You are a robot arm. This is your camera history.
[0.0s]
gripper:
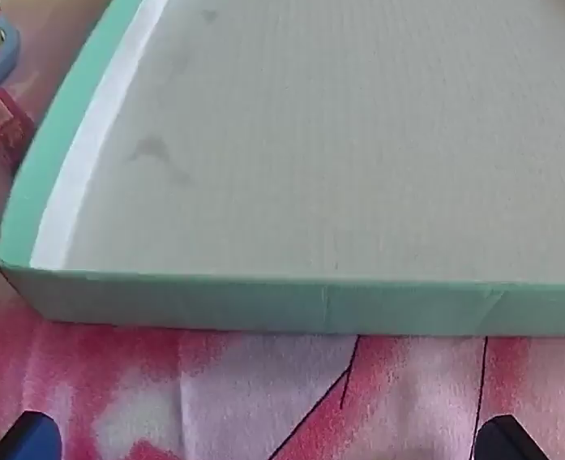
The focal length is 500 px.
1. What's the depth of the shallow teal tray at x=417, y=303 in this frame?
Looks like 0.114 meters.
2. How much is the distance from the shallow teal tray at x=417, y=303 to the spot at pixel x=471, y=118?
I get 0.100 meters.
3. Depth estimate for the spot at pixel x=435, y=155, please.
Maybe 0.170 meters.
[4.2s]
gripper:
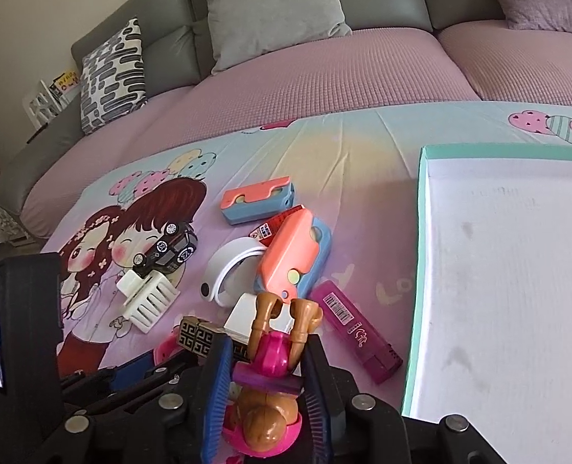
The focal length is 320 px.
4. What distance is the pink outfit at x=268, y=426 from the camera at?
0.100 meters, roughly.
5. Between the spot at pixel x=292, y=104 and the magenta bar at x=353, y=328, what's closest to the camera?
The magenta bar at x=353, y=328 is in front.
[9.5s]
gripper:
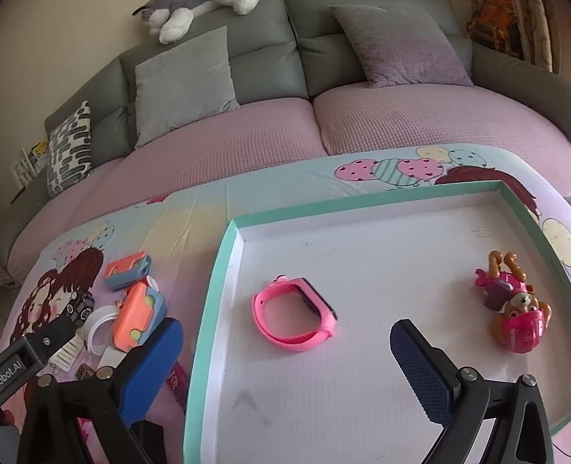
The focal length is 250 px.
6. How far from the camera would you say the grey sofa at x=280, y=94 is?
Somewhere near 0.807 meters.
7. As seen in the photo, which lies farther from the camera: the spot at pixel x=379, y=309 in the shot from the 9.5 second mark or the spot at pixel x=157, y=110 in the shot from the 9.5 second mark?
Looks like the spot at pixel x=157, y=110 in the shot from the 9.5 second mark.
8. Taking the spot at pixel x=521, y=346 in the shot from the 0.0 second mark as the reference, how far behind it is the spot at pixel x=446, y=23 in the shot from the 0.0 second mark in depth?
Roughly 0.096 meters farther from the camera.
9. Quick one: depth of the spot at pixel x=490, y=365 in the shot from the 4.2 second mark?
Maybe 0.137 meters.
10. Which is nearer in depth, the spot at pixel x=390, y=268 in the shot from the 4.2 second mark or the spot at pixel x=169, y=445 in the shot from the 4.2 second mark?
The spot at pixel x=169, y=445 in the shot from the 4.2 second mark is the nearer one.
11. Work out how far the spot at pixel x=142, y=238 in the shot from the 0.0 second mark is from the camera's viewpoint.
That's 0.153 meters.
